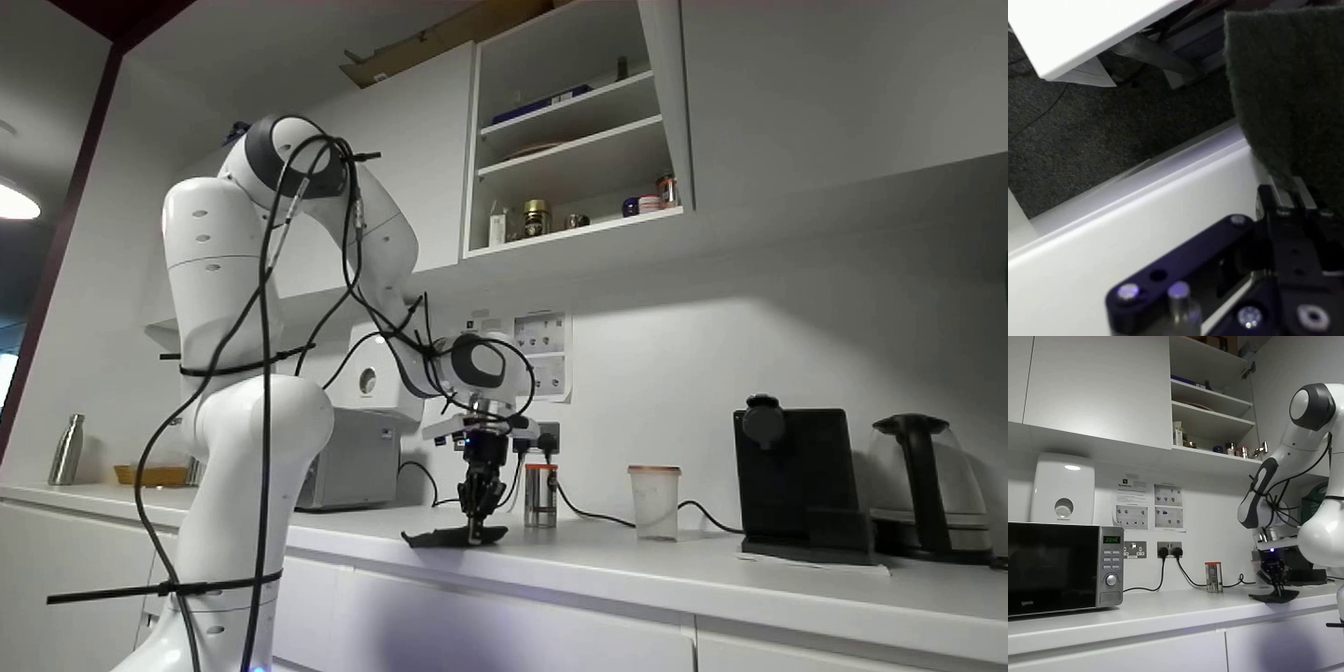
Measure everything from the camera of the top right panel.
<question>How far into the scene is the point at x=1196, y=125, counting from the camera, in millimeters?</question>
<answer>Somewhere near 1069 millimeters.</answer>
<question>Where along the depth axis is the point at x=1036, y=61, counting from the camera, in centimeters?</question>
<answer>About 37.4 centimeters.</answer>
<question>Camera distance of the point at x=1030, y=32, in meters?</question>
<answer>It's 0.369 meters away.</answer>
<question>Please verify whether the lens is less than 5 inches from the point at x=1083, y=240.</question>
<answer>No.</answer>
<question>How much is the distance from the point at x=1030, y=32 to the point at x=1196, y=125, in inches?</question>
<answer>It comes to 29.0 inches.</answer>
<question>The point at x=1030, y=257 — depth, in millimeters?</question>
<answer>The point at x=1030, y=257 sits about 213 millimeters away.</answer>
